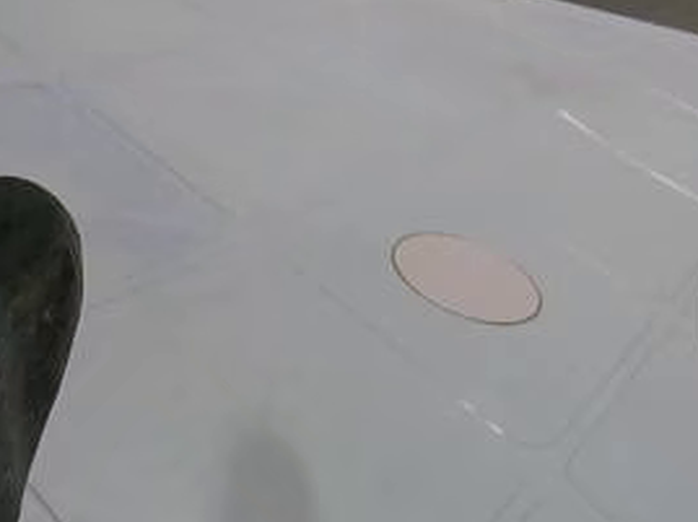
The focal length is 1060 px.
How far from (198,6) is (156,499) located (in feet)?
1.06

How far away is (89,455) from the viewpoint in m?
0.22

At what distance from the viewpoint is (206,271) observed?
29.8 centimetres

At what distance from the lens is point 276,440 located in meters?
0.25

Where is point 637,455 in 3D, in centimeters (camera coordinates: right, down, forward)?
(7.5, 5.0, 28.3)

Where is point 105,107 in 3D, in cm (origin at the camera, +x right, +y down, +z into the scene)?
(-8.6, -5.4, 36.9)

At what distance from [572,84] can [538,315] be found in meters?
0.26

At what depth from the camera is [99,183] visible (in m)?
0.32

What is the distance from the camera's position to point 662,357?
0.33m

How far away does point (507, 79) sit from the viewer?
532mm

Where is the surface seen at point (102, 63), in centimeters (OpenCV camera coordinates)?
(-9.5, -7.7, 40.5)

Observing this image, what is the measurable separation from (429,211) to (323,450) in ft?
0.47

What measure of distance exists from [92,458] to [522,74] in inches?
14.99

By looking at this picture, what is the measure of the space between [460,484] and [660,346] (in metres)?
0.12

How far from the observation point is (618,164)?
1.553 ft

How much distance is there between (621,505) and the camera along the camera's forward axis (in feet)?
0.87

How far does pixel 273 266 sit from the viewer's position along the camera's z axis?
1.016ft

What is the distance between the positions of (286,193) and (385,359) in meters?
0.09
